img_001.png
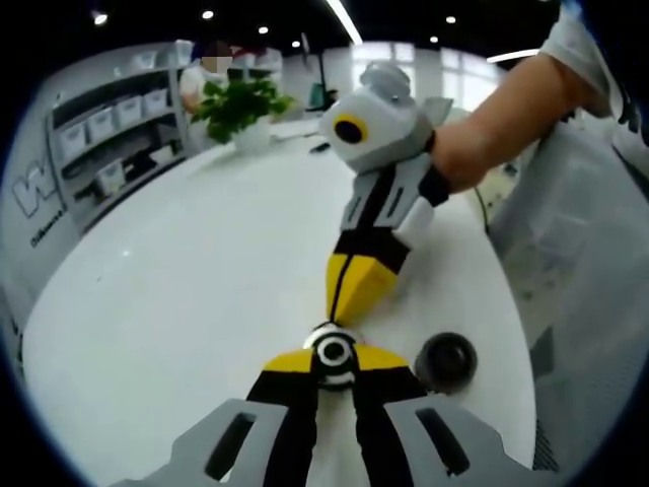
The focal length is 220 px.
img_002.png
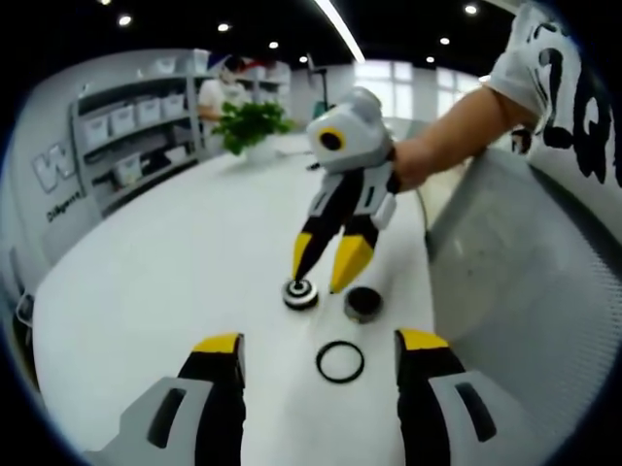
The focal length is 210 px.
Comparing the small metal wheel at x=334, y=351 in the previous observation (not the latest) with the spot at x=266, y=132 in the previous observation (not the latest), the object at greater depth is the spot at x=266, y=132 in the previous observation (not the latest).
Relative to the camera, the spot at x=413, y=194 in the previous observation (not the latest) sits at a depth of 13 centimeters.
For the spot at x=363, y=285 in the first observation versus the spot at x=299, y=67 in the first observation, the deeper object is the spot at x=299, y=67 in the first observation.
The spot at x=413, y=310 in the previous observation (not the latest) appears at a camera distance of 16 centimeters.
